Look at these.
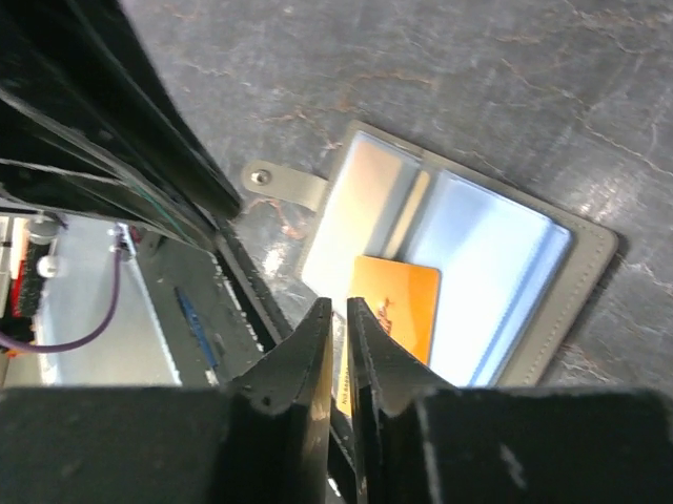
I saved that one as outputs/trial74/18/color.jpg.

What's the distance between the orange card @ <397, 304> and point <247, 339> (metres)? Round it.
0.16m.

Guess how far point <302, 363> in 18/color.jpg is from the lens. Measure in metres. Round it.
0.09m.

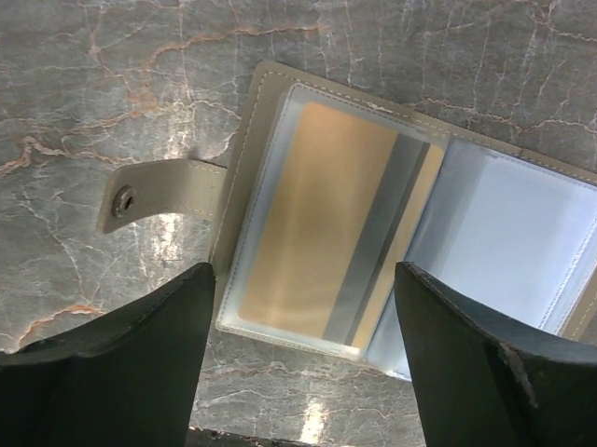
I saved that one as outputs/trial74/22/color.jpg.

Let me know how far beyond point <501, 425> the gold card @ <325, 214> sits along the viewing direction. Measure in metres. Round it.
0.08m.

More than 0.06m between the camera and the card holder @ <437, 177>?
Yes.

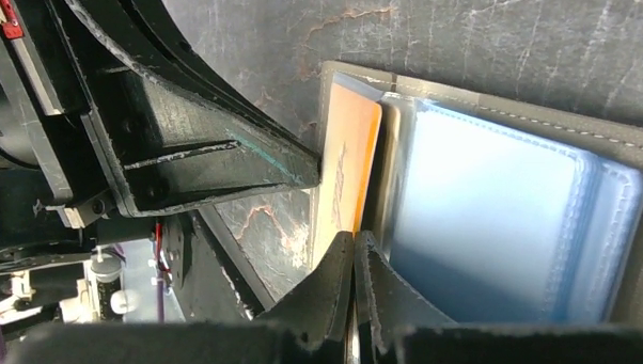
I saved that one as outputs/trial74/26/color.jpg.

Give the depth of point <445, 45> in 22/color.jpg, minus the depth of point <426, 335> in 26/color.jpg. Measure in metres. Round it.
0.11m.

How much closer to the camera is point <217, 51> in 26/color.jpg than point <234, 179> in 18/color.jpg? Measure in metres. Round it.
0.05m.

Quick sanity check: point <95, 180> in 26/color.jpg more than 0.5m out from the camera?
No.

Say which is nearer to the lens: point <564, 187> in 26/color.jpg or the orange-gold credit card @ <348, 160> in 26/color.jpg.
Point <564, 187> in 26/color.jpg.

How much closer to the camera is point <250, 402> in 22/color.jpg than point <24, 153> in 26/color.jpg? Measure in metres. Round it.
0.03m.

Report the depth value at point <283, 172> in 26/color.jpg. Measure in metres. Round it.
0.19m.

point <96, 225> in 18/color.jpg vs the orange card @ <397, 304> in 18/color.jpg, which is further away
Point <96, 225> in 18/color.jpg.

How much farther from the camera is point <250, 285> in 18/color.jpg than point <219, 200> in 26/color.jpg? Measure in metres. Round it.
0.15m.

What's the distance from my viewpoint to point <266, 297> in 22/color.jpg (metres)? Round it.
0.16m.

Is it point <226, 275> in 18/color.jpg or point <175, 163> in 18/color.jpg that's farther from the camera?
Point <226, 275> in 18/color.jpg.

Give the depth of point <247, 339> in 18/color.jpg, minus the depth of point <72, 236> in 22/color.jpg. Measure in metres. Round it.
0.18m.

